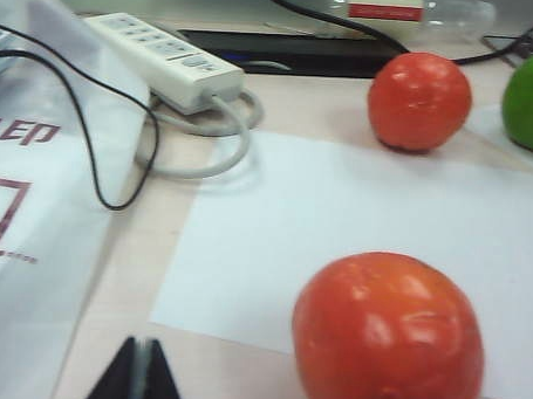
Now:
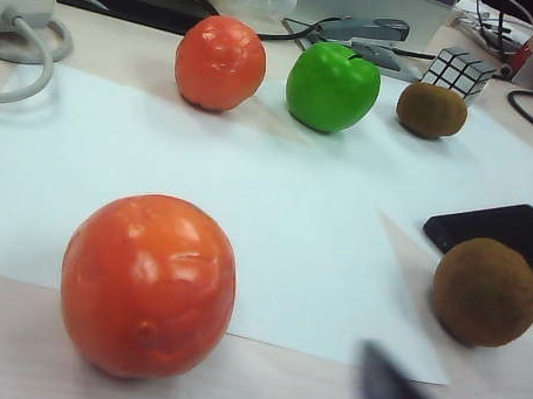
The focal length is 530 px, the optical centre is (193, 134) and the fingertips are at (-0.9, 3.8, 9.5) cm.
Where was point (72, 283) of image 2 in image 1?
[304, 349]
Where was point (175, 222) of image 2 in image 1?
[401, 281]
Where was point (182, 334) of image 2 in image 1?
out of view
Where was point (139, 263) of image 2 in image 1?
[371, 327]
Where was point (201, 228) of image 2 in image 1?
[431, 285]
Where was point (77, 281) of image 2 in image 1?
[310, 347]
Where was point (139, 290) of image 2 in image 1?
[376, 355]
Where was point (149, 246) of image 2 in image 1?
[377, 308]
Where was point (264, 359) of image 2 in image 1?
out of view
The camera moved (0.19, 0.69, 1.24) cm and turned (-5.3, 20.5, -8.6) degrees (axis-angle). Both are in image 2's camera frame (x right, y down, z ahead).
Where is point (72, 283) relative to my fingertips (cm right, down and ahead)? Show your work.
Same point in image 1: (304, 349)
Lens distortion: small
Without the rotation = (304, 349) rotated by (5.3, -20.5, 8.6) degrees = (83, 293)
Shift in x = 83 - 72 = 11 px
Pixels from centre = 83 - 193 = -110 px
Depth = (focal length * move right - pixels from centre * move ahead) / shift = (530 * 0.19 - (-110) * 1.24) / 11 = (100.7 - (-136.4)) / 11 = 237.1 / 11 = 21.6 cm
Right of the camera = (x - centre x) * depth / focal length = (72 - 193) * 21.6 / 530 = -4.9 cm
Down from the camera = (y - centre y) * depth / focal length = (283 - 134) * 21.6 / 530 = 6.1 cm
Offset = (right, down, depth) - fingertips = (-4.9, 6.1, 21.6) - (-0.9, 3.8, 9.5) = (-4.0, 2.3, 12.1) cm
Between the fingers? no
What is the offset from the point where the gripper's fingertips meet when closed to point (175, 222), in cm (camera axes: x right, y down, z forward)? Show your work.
Same point in image 1: (401, 281)
Lens distortion: small, but the parallax is too slight for a reliable depth
Depth: about 21.9 cm
Right of the camera = (x - centre x) * depth / focal length = (175 - 193) * 21.9 / 530 = -0.7 cm
Down from the camera = (y - centre y) * depth / focal length = (222 - 134) * 21.9 / 530 = 3.6 cm
Offset = (right, down, depth) - fingertips = (-0.7, 3.6, 21.9) - (-0.9, 3.8, 9.5) = (0.2, -0.2, 12.4) cm
Between the fingers? no
